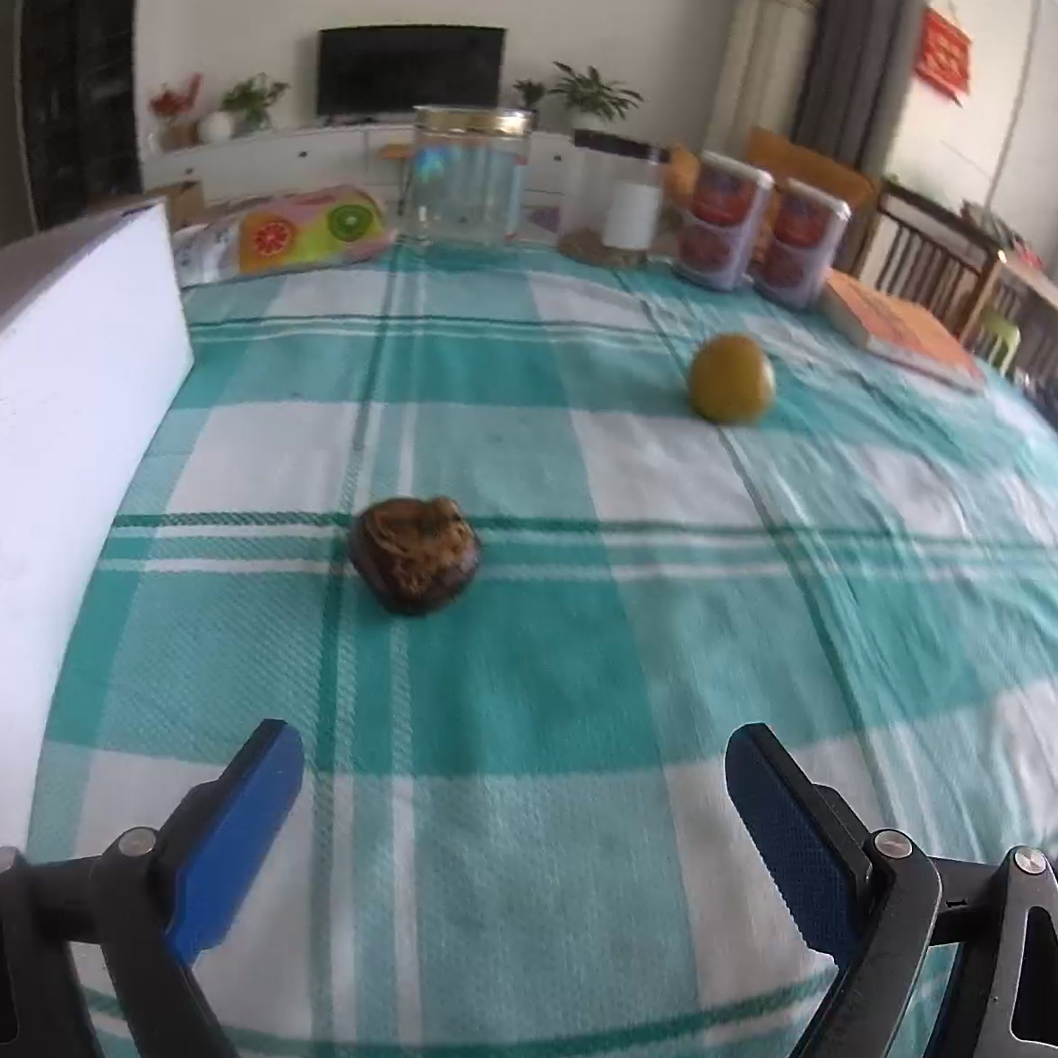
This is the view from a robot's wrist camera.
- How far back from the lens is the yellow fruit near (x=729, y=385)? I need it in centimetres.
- Looks like 25.3 centimetres.
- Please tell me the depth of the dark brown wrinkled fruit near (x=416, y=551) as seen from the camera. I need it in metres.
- It's roughly 0.166 metres from the lens.
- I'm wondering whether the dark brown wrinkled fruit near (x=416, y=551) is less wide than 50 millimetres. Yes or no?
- Yes
